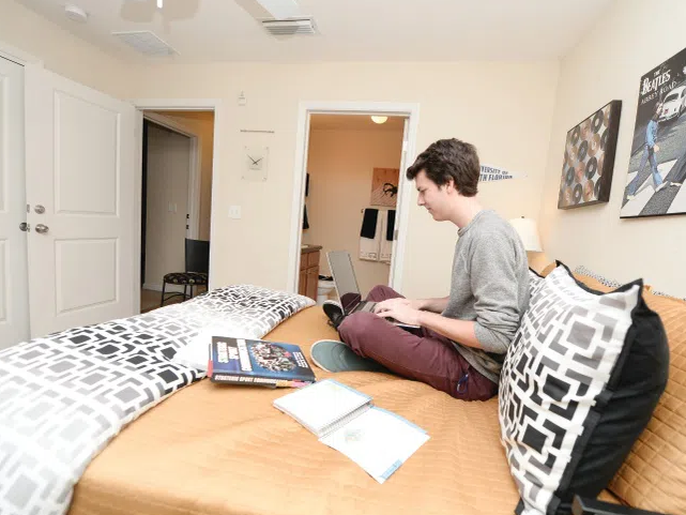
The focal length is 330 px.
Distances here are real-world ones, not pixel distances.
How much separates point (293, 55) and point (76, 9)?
1.43 meters

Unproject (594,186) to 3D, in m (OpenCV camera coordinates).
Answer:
(1.30, -0.36, 1.70)

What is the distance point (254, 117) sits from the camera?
9.52 feet

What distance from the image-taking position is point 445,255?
8.89 ft

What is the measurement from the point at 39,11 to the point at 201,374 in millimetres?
2975

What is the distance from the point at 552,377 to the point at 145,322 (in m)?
1.25

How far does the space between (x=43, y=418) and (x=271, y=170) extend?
2.50 m

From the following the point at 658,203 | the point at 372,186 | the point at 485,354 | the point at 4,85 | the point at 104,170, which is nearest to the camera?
the point at 485,354

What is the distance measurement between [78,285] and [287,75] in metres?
2.40

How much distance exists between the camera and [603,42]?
1.84 meters

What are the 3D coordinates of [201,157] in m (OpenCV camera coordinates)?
(-1.75, -1.24, 4.18)

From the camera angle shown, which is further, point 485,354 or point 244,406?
point 485,354

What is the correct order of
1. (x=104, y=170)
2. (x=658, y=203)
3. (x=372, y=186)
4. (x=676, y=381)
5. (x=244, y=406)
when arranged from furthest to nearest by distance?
1. (x=372, y=186)
2. (x=104, y=170)
3. (x=658, y=203)
4. (x=244, y=406)
5. (x=676, y=381)

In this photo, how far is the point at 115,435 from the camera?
2.21 feet

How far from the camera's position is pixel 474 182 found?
119 cm

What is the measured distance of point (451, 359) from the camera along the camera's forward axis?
1.04 meters

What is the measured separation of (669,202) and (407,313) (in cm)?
101

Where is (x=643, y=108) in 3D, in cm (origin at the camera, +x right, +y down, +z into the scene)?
(126, -62, 137)

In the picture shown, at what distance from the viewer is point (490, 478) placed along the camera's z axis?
0.65 meters

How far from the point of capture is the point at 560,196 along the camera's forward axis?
2.15m

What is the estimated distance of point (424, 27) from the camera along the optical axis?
217 centimetres

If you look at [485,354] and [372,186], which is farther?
[372,186]
